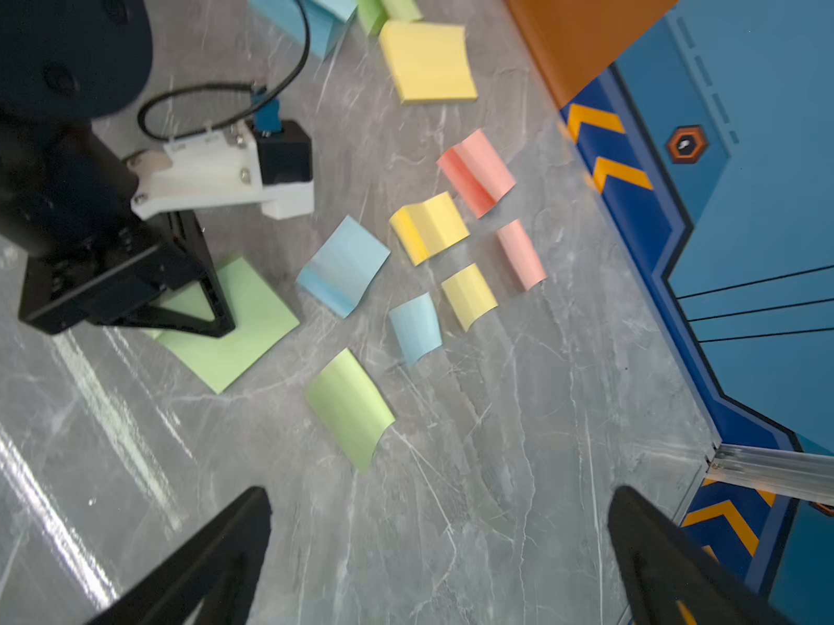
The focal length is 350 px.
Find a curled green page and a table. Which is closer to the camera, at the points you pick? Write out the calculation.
Curled green page: pixel (352, 412), depth ≈ 30.9 cm
Table: pixel (492, 569), depth ≈ 34.3 cm
Compare the depths: 30.9 < 34.3
Answer: curled green page
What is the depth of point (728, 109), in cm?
39.4
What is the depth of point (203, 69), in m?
0.304
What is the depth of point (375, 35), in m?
0.391
